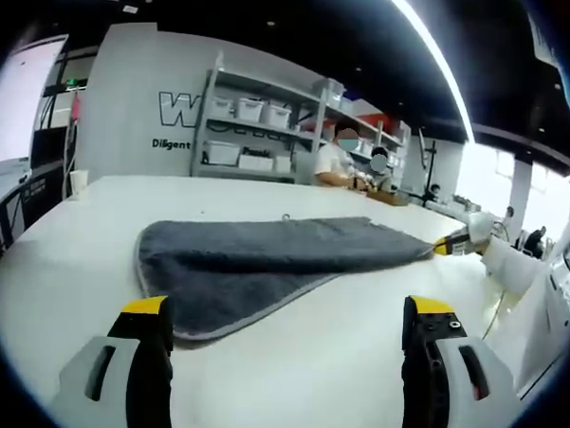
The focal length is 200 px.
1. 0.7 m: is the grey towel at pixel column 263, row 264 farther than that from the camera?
No.
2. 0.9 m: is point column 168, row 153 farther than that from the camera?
Yes.
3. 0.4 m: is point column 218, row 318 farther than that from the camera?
No.
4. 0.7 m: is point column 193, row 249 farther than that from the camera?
No.
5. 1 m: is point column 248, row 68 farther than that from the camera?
Yes.
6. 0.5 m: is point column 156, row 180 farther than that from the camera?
Yes.
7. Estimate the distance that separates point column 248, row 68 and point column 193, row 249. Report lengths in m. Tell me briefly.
Roughly 3.03 m in a straight line.
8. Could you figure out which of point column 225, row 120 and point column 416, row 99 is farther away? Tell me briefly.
Point column 416, row 99 is the more distant one.
